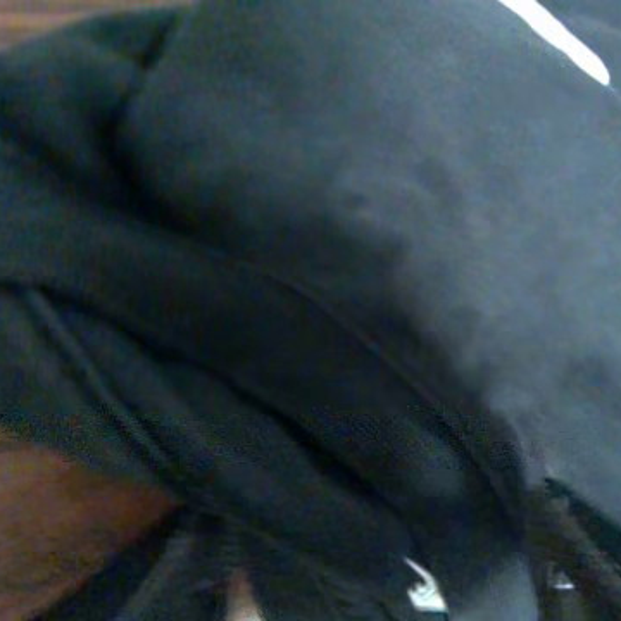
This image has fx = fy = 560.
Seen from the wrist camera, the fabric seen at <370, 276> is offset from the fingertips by 0.2 cm to the left.
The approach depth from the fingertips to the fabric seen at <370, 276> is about 3.6 cm.
